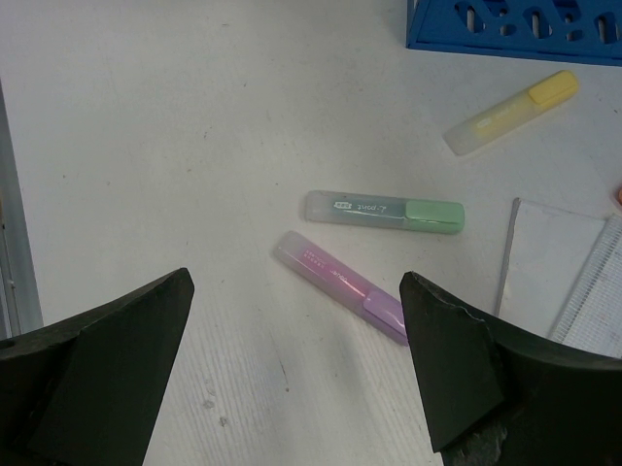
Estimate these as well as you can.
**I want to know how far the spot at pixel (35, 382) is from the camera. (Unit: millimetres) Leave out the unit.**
67

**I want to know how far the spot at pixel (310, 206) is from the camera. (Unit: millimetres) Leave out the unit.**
285

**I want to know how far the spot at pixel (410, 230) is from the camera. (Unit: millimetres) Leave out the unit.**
289

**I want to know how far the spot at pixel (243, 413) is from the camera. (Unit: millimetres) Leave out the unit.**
258

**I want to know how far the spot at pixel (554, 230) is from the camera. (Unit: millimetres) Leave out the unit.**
286

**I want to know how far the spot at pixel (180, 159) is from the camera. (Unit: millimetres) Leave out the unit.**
308

